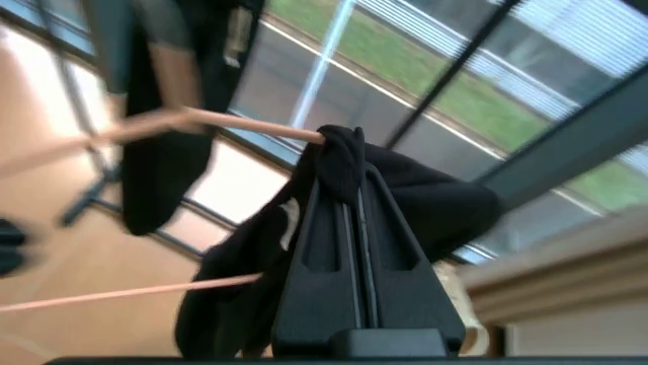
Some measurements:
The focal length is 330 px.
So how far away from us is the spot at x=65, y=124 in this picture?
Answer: 1096 mm.
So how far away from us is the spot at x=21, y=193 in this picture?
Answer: 992 mm.
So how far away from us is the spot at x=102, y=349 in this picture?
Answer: 907 mm.
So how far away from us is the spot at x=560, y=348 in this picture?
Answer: 915 mm.
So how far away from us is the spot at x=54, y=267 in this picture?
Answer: 943 mm.
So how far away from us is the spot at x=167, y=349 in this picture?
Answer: 953 mm.
